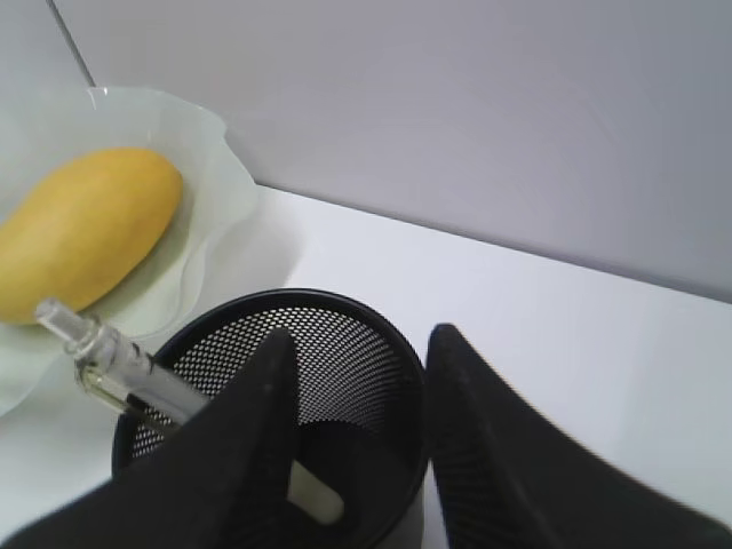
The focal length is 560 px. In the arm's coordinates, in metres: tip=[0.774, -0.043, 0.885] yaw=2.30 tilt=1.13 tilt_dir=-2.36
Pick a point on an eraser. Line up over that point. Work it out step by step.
Eraser: at (311, 495)
Spot straight below the gripper: (391, 514)
Gap right in the image: about -0.023 m
Gap up in the image: about -0.002 m
Image right, in the arm's axes = (cos(yaw), sin(yaw)) = (cos(2.30), sin(2.30)) = (-0.666, 0.746)
Image up, in the arm's axes = (-sin(yaw), cos(yaw)) = (-0.746, -0.666)
Move = gap right * image right + gap up * image up = -0.023 * (-0.666, 0.746) + (-0.002) * (-0.746, -0.666) = (0.017, -0.016) m
New position = tip + move = (0.774, -0.043) + (0.017, -0.016) = (0.791, -0.059) m
Length of the move = sqrt(0.017^2 + (-0.016)^2) = 0.023 m
Lined up before moving (within 0.02 m)? 0.023 >= 0.02, so no
